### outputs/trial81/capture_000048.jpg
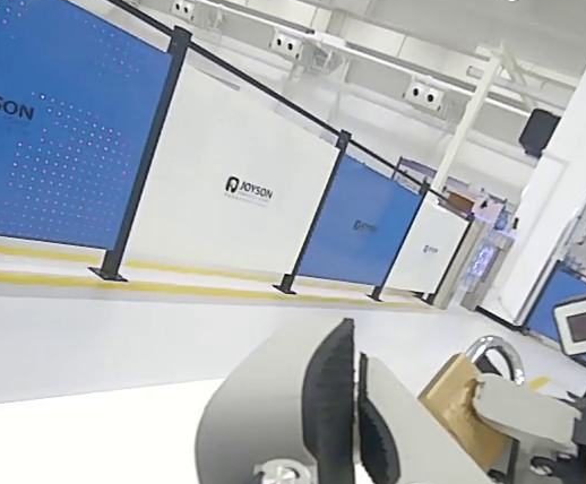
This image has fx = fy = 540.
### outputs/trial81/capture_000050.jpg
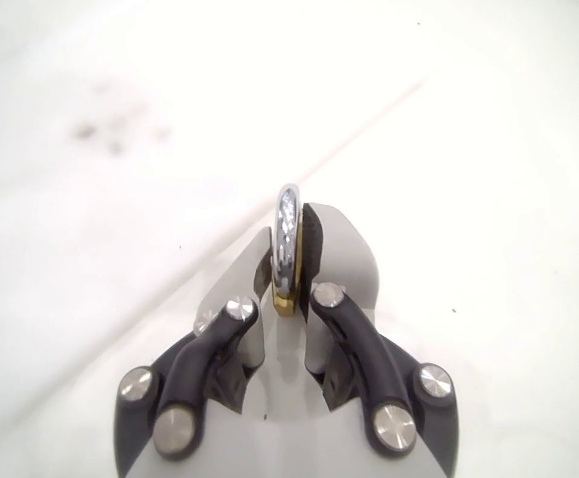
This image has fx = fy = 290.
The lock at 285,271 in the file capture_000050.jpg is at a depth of 0.09 metres.
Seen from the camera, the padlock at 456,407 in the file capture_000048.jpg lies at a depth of 0.21 metres.
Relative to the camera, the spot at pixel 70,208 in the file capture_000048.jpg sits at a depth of 2.55 metres.
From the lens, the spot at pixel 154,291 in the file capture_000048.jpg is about 2.78 metres away.
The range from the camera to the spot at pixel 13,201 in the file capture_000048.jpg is 2.36 metres.
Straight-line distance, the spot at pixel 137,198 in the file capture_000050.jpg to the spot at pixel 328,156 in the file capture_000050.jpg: 0.11 metres.
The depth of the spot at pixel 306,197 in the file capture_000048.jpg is 3.77 metres.
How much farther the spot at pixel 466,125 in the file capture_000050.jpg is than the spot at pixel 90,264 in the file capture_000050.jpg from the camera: 0.03 metres.
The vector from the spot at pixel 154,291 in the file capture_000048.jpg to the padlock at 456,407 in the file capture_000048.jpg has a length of 2.68 metres.
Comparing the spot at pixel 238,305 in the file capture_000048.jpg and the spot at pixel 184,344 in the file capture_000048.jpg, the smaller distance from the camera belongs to the spot at pixel 184,344 in the file capture_000048.jpg.
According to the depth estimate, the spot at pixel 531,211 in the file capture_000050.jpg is 0.16 metres from the camera.
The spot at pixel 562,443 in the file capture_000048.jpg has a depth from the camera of 0.21 metres.
